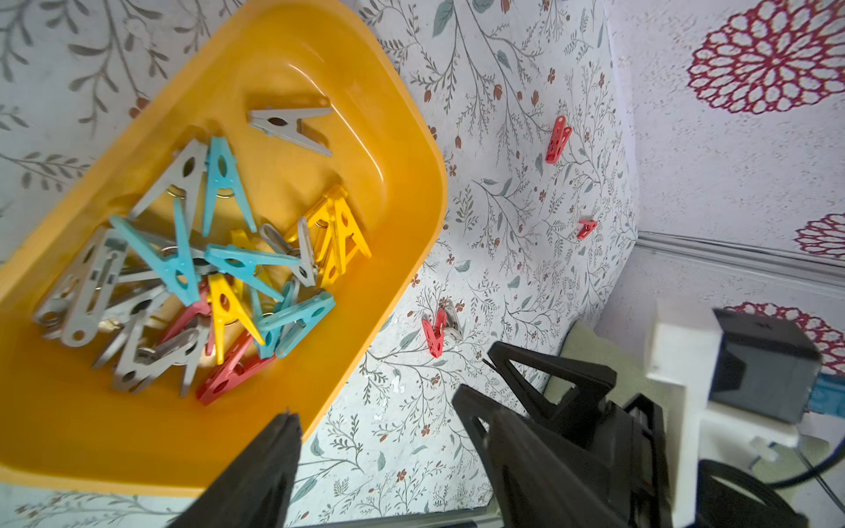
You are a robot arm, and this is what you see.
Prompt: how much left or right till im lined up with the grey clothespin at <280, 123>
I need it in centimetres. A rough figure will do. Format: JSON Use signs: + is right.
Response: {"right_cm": -8}

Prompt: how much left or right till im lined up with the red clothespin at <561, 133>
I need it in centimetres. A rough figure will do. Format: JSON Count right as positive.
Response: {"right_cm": 22}

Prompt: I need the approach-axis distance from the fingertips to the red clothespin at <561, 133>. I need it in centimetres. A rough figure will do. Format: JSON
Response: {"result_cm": 37}

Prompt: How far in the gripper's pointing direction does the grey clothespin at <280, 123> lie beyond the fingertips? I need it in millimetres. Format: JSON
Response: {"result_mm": 145}

